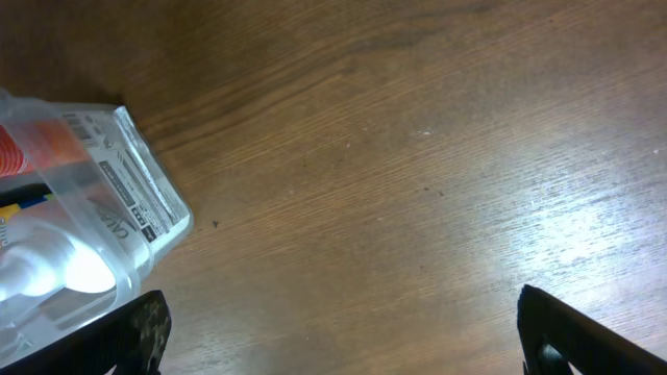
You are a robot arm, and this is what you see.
Input: Hey, is the container at <91, 239> within 3in of your fingertips right now?
Output: No.
